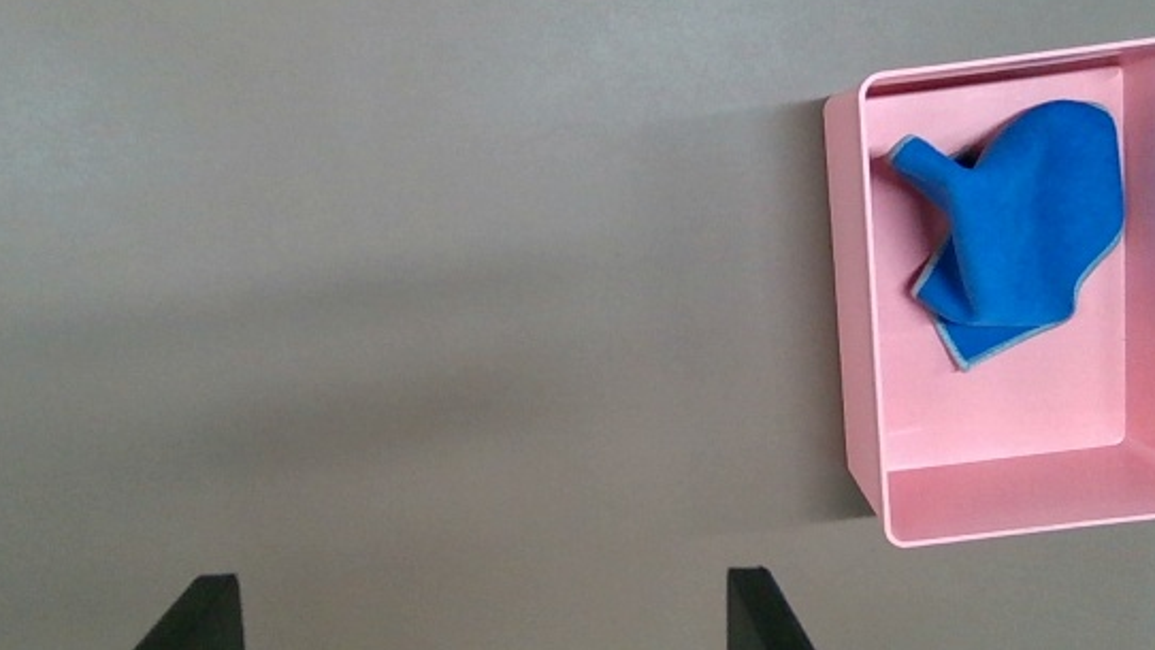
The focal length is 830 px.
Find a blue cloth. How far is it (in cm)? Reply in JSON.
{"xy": [1036, 209], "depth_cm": 59.7}
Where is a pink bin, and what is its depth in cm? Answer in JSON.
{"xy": [1083, 427], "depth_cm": 64.8}
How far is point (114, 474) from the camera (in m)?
0.672
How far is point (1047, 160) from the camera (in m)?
0.592
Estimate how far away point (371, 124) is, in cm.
62.0
